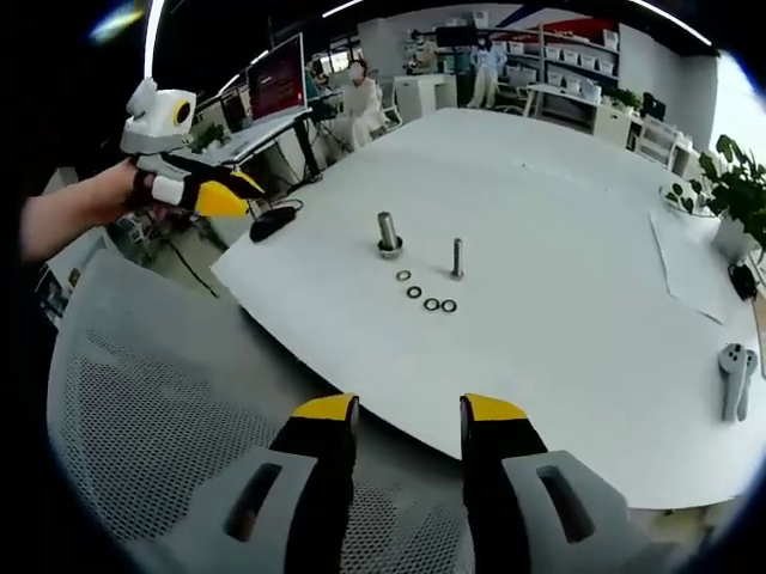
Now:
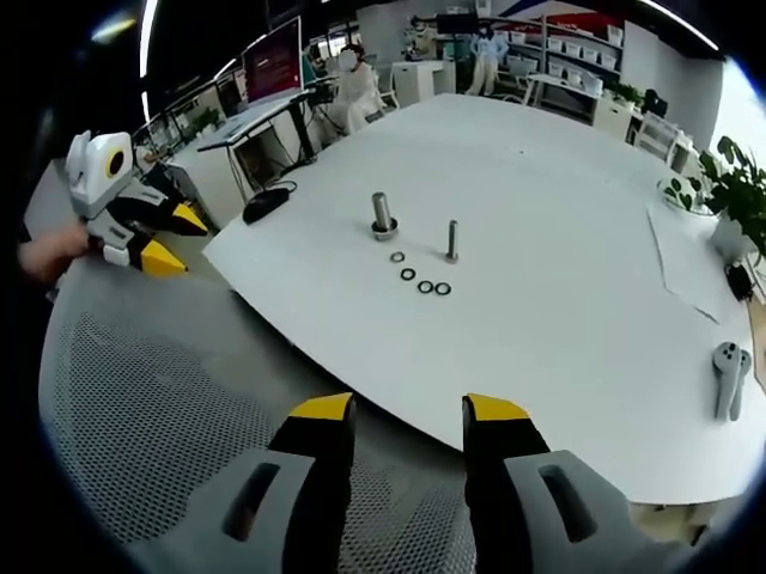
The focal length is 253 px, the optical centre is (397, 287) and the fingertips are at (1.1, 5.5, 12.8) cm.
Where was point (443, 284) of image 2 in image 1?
[449, 301]
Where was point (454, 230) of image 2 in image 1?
[458, 247]
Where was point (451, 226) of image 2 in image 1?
[456, 244]
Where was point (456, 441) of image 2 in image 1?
[455, 450]
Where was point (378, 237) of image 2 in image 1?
[385, 255]
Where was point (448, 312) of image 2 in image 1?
[453, 329]
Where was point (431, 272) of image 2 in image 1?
[437, 289]
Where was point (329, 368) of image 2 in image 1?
[335, 384]
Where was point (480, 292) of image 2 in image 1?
[485, 307]
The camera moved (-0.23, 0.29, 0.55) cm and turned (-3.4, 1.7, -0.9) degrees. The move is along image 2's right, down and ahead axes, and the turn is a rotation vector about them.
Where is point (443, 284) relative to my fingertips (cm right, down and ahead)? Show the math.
Same point in image 1: (449, 301)
Lens distortion: small
Corrected for the turn = (449, 301) rotated by (3.4, -1.7, 0.9) degrees = (441, 287)
Parallax in y = 287 − 284 = 3 px, too small to triangulate
Depth by eye ≈ 29.6 cm
Right of the camera = (x − centre x) × depth / focal length = (443 − 397) × 29.6 / 253 = 5.4 cm
Down from the camera = (y − centre y) × depth / focal length = (284 − 287) × 29.6 / 253 = -0.4 cm
From the fingertips = (right, down, depth) − fingertips = (5.4, -0.4, 29.6) − (1.1, 5.5, 12.8) = (4.3, -5.9, 16.8) cm
If I closed now, would that point be between the fingertips? no
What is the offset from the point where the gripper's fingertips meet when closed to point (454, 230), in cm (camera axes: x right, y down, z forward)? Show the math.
Same point in image 1: (458, 247)
Lens distortion: small
Corrected for the turn = (458, 247) rotated by (3.4, -1.7, 0.9) degrees = (451, 233)
Parallax in x = 451 − 454 = -3 px, too small to triangulate
Depth by eye ≈ 27.6 cm
Right of the camera ≈ 6.4 cm
Down from the camera ≈ -6.5 cm
From the fingertips = (right, down, depth) − fingertips = (6.4, -6.5, 27.6) − (1.1, 5.5, 12.8) = (5.3, -12.0, 14.8) cm
If I closed now, would that point be between the fingertips? no
